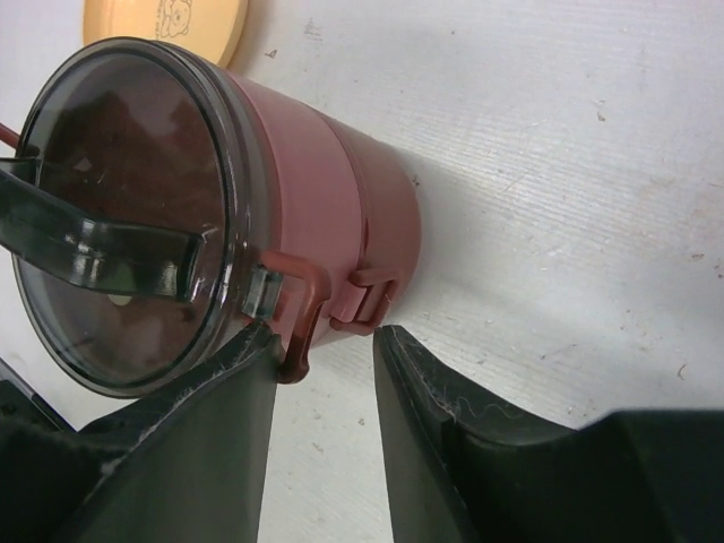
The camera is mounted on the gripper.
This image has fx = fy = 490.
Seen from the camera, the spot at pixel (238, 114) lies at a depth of 0.172 m.
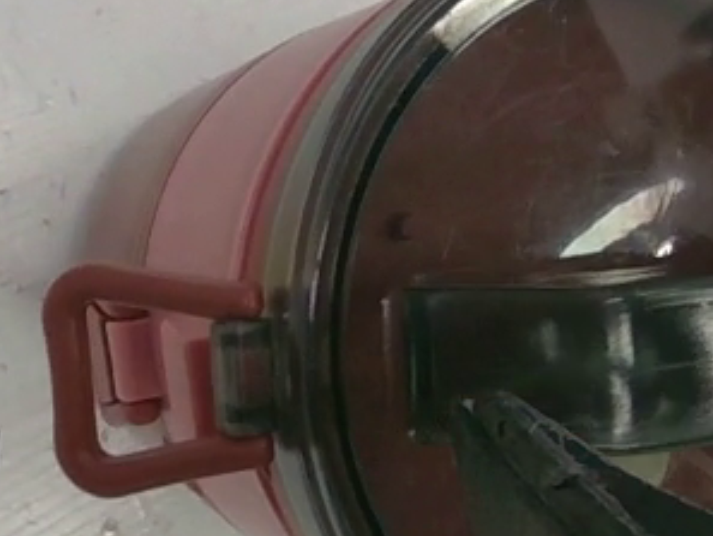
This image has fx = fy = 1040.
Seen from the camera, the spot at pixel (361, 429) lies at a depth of 0.167 m.
